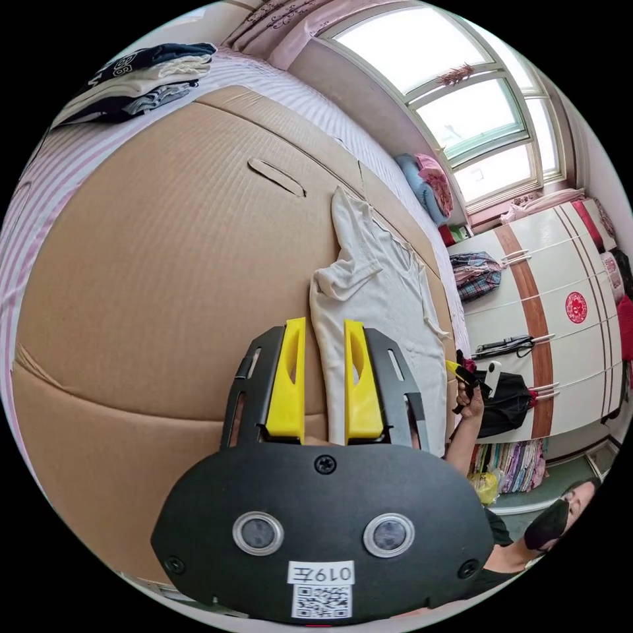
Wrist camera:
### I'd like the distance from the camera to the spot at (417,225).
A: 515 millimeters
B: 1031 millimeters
B

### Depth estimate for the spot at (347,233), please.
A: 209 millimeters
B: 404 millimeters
B

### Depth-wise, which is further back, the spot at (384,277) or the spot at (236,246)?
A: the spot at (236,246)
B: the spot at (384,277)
B

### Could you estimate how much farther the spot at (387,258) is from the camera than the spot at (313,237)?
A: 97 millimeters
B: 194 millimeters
B

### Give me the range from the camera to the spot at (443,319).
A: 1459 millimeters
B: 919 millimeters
B

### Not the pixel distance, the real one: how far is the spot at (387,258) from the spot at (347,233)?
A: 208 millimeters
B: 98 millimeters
A

